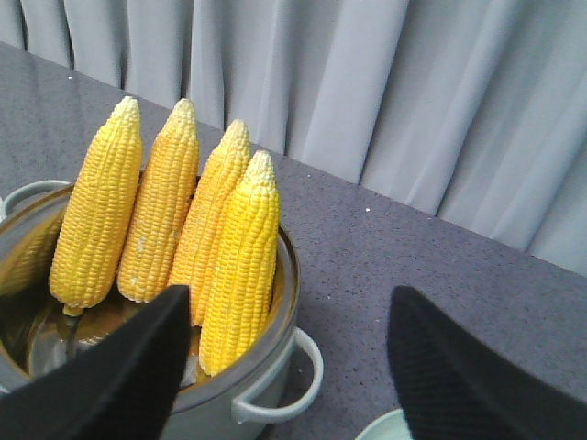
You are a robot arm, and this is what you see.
Q1. With col = int(2 * x / width), which index would the corn cob get, column 0 or column 1?
A1. Column 0.

Q2. If you had to point to where the corn cob isn't, would you point left or right of centre?
A2. Right.

